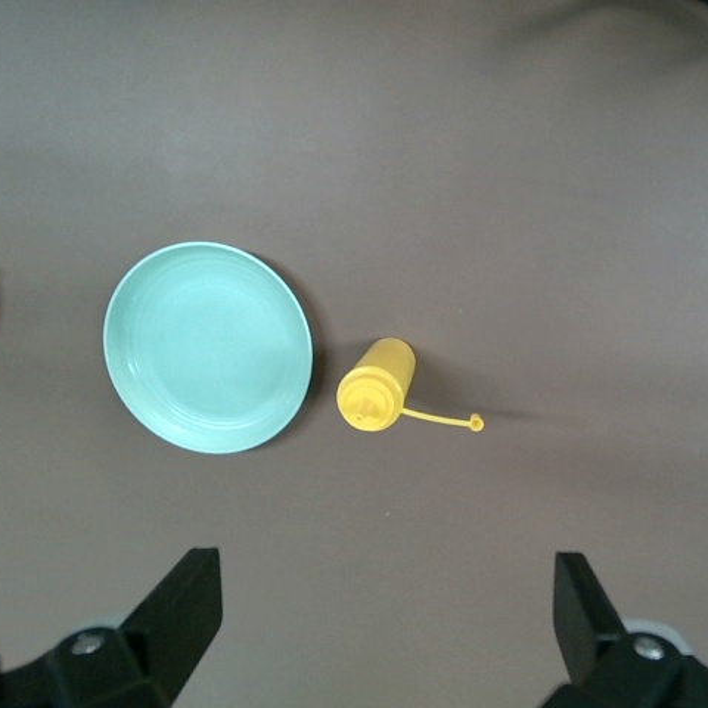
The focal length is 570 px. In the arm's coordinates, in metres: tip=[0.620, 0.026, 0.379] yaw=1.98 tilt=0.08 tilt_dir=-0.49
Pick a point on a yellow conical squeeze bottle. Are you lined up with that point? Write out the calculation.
Yellow conical squeeze bottle: at (372, 391)
Going straight down, the gripper lands at: (440, 352)
Error right in the picture ≈ -0.042 m
Error up in the picture ≈ -0.004 m
Picture right, in the arm's axes = (cos(yaw), sin(yaw)) = (cos(1.98), sin(1.98)) = (-0.398, 0.917)
Picture up, in the arm's axes = (-sin(yaw), cos(yaw)) = (-0.917, -0.398)
Move = error right · picture right + error up · picture up = -0.042 · (-0.398, 0.917) + (-0.004) · (-0.917, -0.398) = (0.020, -0.037) m
Target = tip + move = (0.620, 0.026) + (0.020, -0.037) = (0.640, -0.011) m
Distance to move = √(0.020² + (-0.037)²) = 0.042 m
Lined up (within 0.02 m)? 0.042 ≥ 0.02, so no
